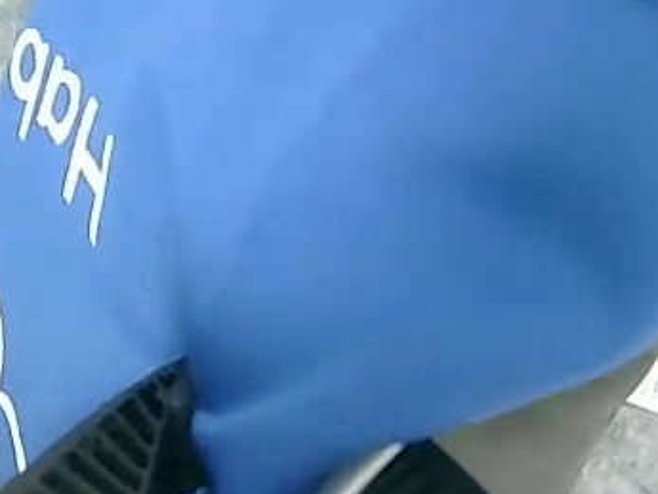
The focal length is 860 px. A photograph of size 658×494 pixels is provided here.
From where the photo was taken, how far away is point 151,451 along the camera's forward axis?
106 mm

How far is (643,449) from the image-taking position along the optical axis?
293 millimetres

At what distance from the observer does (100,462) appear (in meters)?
0.103

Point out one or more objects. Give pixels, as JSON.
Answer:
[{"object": "blue shirt", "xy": [441, 71]}]

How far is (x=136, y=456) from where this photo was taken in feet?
0.347
